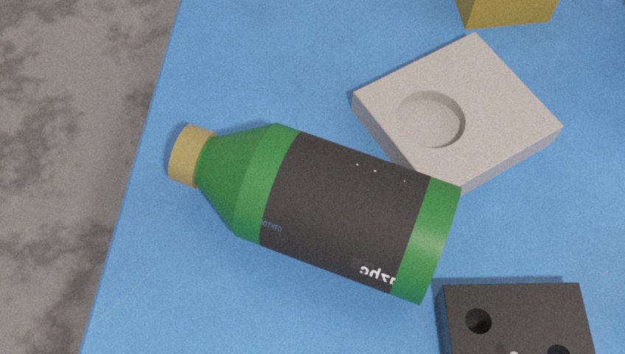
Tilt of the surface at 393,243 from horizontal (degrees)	37
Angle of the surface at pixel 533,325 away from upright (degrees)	90
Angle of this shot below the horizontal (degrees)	60
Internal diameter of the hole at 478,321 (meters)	0.013
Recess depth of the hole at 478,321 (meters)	0.014
